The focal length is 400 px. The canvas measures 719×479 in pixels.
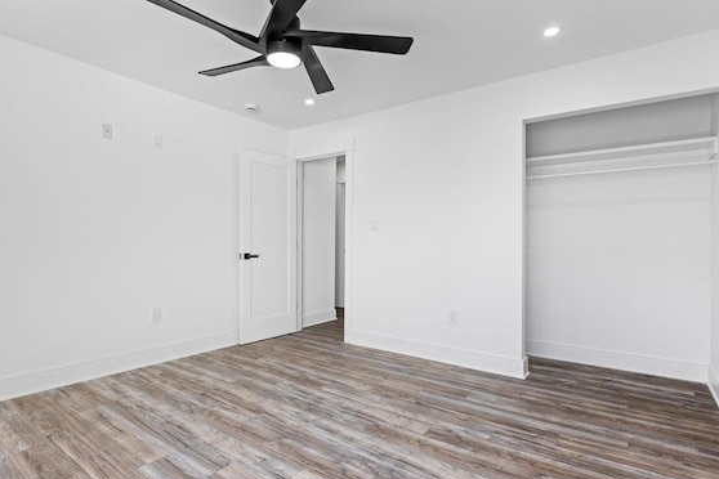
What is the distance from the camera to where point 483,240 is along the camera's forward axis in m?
3.67

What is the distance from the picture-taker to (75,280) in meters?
3.14

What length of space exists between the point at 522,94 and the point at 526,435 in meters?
2.67

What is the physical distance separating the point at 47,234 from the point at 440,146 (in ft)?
11.1

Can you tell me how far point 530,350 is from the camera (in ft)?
13.2

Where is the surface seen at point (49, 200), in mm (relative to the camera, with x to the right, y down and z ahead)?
(-2356, -297, 3006)

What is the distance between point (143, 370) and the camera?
3449 millimetres

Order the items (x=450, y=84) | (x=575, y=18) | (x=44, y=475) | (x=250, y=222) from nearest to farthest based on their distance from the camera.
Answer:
(x=44, y=475)
(x=575, y=18)
(x=450, y=84)
(x=250, y=222)

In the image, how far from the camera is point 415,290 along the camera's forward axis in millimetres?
4070

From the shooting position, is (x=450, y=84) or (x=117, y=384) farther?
(x=450, y=84)

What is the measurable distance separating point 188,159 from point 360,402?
2838 mm

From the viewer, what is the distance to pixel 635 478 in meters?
1.93

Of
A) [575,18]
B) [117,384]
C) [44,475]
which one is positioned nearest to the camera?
[44,475]

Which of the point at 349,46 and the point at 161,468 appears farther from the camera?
the point at 349,46

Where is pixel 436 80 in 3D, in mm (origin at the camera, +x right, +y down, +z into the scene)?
(662, -1380, 3577)

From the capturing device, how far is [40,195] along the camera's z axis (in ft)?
9.71

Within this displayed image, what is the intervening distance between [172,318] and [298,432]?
6.88 feet

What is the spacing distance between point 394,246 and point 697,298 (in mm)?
2545

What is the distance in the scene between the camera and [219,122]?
4.28m

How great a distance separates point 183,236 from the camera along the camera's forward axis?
3.93 m

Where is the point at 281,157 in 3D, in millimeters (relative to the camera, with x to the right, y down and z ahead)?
(-926, -963, 4772)

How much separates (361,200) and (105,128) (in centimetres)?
247

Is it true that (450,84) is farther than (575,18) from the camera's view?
Yes
